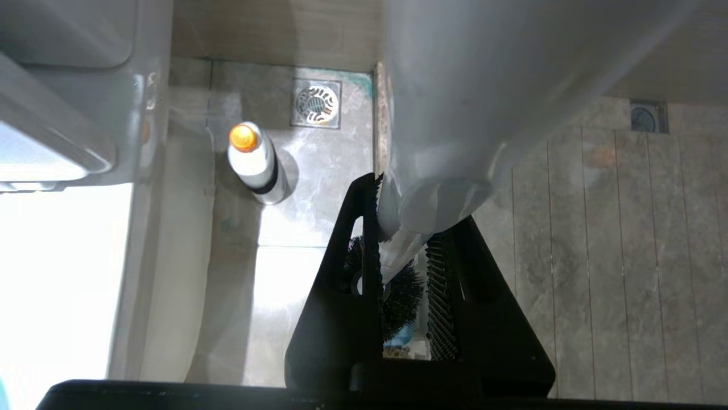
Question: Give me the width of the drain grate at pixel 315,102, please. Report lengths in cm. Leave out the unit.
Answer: 9.7

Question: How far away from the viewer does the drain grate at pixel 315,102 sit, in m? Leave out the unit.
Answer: 0.756

